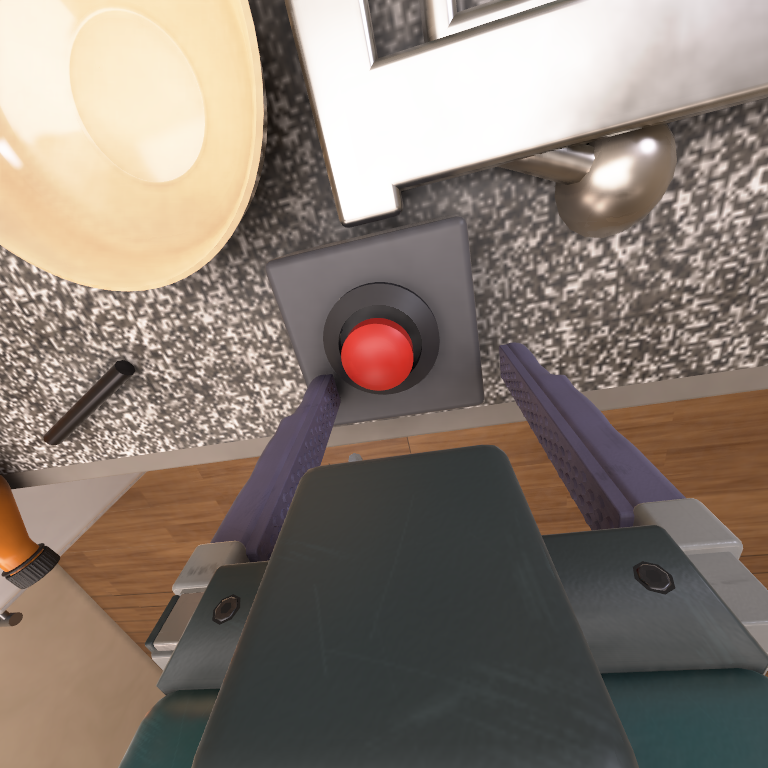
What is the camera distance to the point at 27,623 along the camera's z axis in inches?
68.95

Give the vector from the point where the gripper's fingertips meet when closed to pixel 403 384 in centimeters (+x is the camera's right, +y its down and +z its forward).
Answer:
(-0.6, 0.5, -0.5)

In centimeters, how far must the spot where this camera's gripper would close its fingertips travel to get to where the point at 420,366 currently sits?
1.2

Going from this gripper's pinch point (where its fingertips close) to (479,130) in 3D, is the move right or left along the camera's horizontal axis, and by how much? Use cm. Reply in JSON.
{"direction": "right", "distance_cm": 2.2}

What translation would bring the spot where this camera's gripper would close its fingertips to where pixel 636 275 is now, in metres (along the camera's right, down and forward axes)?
(0.116, -0.052, 0.009)

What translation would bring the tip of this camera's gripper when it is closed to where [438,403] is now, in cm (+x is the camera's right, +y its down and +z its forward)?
(1.2, 1.5, 0.5)

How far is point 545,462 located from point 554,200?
4.456ft

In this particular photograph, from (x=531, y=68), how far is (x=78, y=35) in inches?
7.45

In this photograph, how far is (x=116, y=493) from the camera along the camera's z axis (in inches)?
40.50

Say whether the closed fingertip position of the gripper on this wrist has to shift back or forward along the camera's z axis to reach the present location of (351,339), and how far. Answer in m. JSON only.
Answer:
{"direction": "back", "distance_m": 0.032}

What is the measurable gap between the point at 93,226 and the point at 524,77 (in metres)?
0.204

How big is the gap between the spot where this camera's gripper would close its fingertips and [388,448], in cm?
122.7

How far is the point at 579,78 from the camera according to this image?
0.126m

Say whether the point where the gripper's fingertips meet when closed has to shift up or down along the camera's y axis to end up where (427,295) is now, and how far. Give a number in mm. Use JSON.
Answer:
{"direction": "up", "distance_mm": 34}

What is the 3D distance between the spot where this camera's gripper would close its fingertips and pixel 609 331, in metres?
0.117

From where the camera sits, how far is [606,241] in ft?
0.560

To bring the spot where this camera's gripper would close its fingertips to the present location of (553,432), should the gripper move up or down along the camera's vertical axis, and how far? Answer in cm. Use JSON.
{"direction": "down", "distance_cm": 1.9}

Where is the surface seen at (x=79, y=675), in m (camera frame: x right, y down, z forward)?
(-1.747, 1.672, 1.938)

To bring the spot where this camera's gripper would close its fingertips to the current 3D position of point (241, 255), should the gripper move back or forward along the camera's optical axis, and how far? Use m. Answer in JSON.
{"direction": "forward", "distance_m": 0.020}

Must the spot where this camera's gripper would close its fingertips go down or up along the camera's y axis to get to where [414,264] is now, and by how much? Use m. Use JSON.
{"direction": "up", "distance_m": 0.046}
